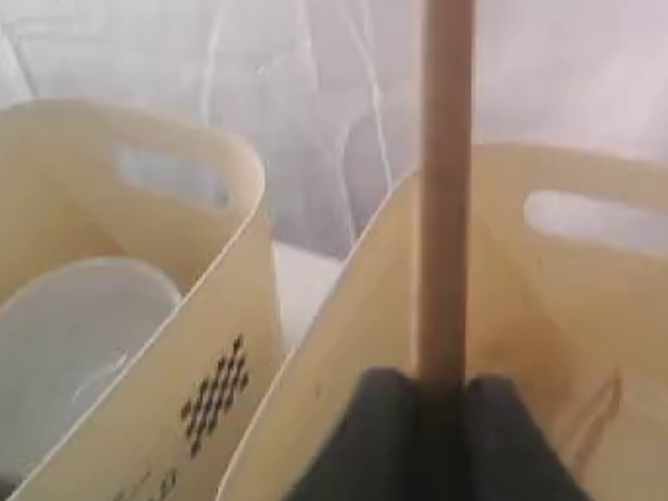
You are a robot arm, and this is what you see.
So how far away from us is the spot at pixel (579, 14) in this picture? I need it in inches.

19.0 inches

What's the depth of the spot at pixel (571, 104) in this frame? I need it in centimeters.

52.3 centimeters

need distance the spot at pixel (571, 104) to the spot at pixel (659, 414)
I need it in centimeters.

17.3 centimeters

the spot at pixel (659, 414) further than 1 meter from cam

no

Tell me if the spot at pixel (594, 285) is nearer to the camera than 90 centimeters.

yes

